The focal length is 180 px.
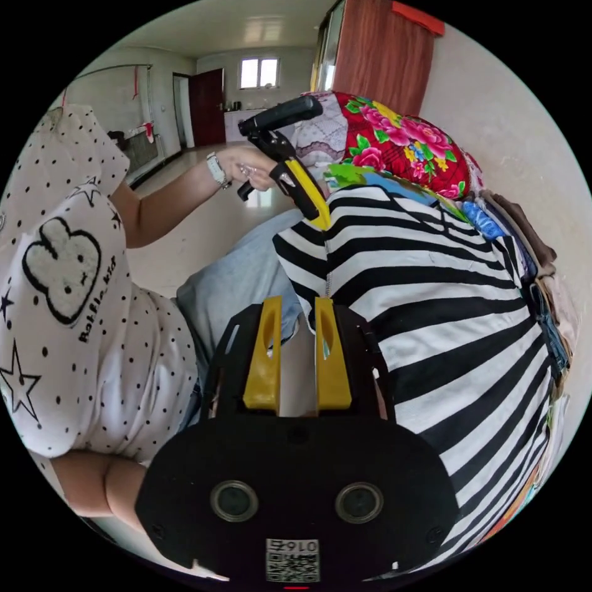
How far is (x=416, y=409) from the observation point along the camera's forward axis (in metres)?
0.136

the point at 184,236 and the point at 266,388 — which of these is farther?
the point at 184,236

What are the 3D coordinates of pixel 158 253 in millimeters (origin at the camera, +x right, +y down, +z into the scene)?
(-1137, -362, 1174)

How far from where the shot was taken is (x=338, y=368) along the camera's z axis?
0.071 metres

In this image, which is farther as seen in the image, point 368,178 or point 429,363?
point 368,178

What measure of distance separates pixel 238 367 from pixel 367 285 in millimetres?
215

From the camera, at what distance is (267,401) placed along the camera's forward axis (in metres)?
0.059

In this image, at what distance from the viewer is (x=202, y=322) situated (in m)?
0.352

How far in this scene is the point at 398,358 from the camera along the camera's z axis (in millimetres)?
171

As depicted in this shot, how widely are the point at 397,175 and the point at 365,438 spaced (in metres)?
0.877

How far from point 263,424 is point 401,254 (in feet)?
1.030

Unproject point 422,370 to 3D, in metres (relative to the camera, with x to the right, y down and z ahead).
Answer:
(0.146, 0.084, 0.160)

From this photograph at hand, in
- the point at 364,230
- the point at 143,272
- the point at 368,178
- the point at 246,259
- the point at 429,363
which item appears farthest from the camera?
the point at 143,272

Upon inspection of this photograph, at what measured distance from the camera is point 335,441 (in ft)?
0.135

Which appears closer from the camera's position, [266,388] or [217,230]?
[266,388]

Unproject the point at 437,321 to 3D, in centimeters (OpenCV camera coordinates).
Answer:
(19.6, 3.4, 19.3)

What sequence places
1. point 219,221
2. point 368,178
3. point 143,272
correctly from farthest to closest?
point 219,221 → point 143,272 → point 368,178

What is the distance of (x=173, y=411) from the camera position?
0.213 metres

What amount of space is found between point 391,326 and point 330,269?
154mm

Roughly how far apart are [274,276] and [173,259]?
117.4 cm

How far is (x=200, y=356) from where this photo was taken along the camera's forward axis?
32.6 cm

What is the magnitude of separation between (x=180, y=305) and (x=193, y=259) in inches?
37.69

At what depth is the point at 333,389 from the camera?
0.205 feet
